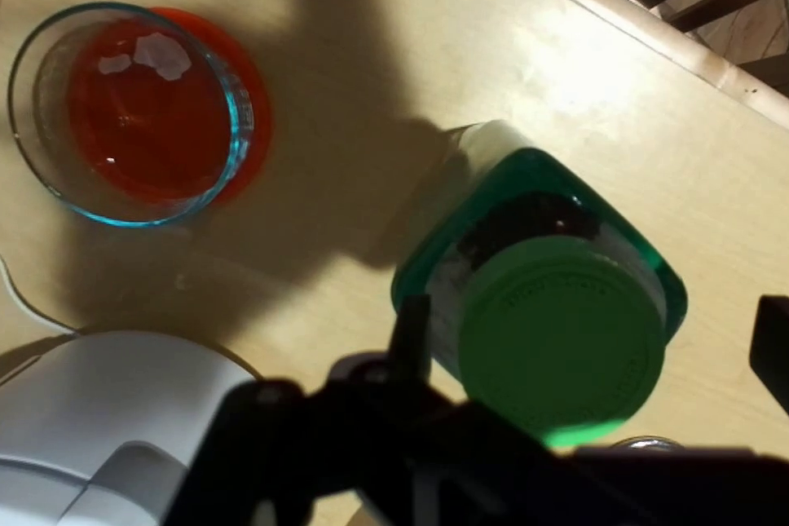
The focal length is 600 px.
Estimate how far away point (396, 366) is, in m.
0.118
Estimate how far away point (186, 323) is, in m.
0.527
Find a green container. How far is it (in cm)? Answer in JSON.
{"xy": [559, 298], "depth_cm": 15.4}
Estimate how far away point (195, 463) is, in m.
0.091
